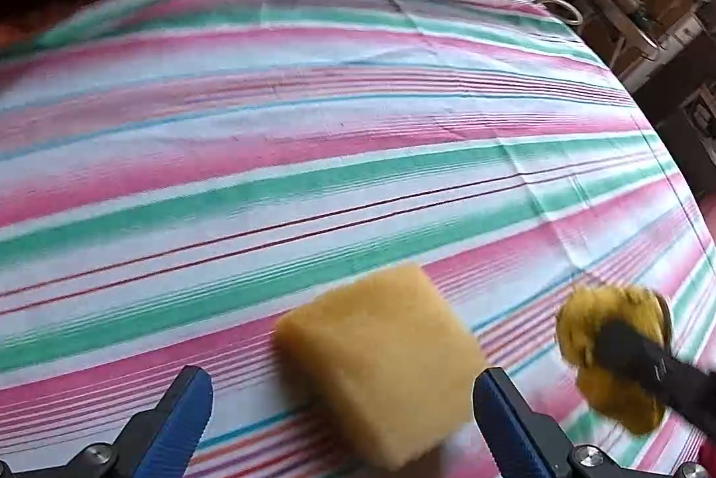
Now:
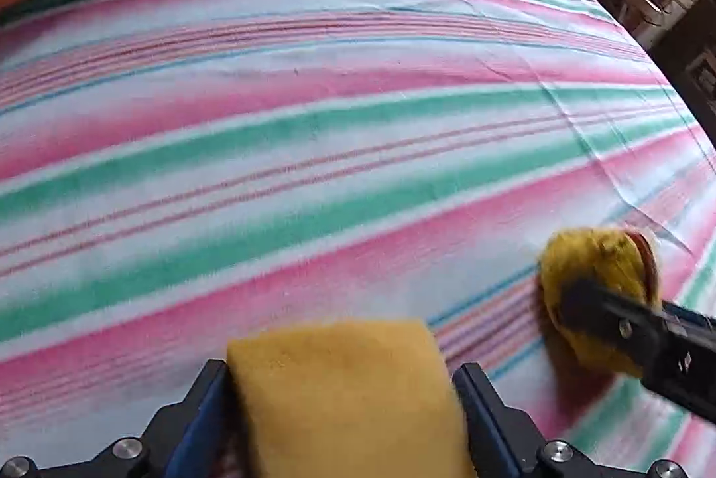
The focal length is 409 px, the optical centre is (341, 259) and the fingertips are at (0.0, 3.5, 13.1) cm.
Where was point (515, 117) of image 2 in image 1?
[463, 180]
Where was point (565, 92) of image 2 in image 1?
[525, 148]
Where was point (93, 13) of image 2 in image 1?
[57, 66]
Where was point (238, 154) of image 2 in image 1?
[175, 224]
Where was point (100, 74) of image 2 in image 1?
[58, 135]
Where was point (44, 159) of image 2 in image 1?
[7, 220]
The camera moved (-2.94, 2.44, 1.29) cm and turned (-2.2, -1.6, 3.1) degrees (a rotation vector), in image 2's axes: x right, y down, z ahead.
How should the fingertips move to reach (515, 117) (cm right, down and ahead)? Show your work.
In image 1: (463, 180)
Lens distortion: too large to triangulate
Depth by eye ≈ 22.1 cm
Right of the camera ≈ 10.6 cm
Down from the camera ≈ -8.6 cm
Offset = (right, down, depth) − fingertips = (10.6, -8.6, 22.1) − (0.0, 3.5, 13.1) = (10.6, -12.1, 9.0) cm
Would closing now pinch that exact spot? no
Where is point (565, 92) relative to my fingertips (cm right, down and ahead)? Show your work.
In image 1: (525, 148)
Lens distortion: too large to triangulate
Depth by eye ≈ 25.8 cm
Right of the camera ≈ 17.0 cm
Down from the camera ≈ -12.7 cm
Offset = (right, down, depth) − fingertips = (17.0, -12.7, 25.8) − (0.0, 3.5, 13.1) = (17.0, -16.2, 12.7) cm
Would closing now pinch that exact spot? no
